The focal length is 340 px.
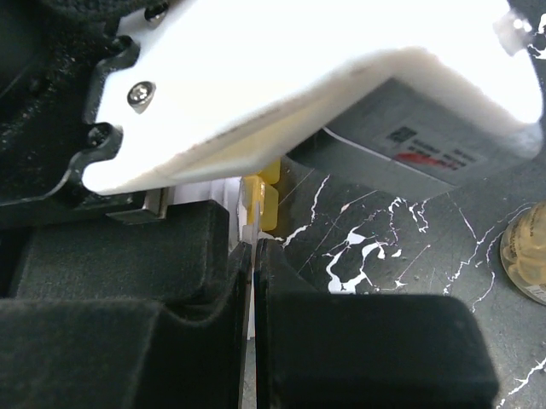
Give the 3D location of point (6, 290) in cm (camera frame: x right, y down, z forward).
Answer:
(-6.1, 1.9, 7.6)

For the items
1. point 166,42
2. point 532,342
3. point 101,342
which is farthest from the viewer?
point 532,342

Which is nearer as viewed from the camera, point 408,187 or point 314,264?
point 408,187

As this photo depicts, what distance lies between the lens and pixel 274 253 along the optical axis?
4.69 inches

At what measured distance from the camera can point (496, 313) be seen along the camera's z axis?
0.164 meters

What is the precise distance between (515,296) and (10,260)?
203 mm

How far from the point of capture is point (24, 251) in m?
0.079

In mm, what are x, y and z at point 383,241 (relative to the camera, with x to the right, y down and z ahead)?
(62, 19, 189)

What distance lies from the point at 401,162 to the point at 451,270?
0.148 metres

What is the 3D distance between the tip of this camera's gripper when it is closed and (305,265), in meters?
0.056

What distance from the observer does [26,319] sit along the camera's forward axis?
3.2cm

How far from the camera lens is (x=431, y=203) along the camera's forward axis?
0.620 feet

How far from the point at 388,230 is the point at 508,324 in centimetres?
7.2

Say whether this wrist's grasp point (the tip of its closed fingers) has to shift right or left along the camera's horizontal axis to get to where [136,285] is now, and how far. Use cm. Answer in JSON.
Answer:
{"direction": "left", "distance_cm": 2.1}

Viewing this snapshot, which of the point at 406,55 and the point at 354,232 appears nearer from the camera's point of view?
the point at 406,55

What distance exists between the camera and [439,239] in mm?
182

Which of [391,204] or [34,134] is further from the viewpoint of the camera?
[391,204]

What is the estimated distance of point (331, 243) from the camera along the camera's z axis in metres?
0.195

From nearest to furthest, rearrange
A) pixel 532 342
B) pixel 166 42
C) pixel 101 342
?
1. pixel 101 342
2. pixel 166 42
3. pixel 532 342

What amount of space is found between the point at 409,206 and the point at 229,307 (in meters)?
0.148

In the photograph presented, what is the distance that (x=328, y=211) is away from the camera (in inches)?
7.96

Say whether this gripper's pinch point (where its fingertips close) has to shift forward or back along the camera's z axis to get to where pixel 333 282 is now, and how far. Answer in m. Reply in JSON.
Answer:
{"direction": "forward", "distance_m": 0.039}

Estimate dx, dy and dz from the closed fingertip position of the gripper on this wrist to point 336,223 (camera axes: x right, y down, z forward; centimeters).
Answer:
(4.5, -0.7, 4.9)

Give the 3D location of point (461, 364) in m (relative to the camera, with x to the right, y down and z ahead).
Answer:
(0.017, 0.014, 0.030)

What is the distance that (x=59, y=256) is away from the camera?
77 mm
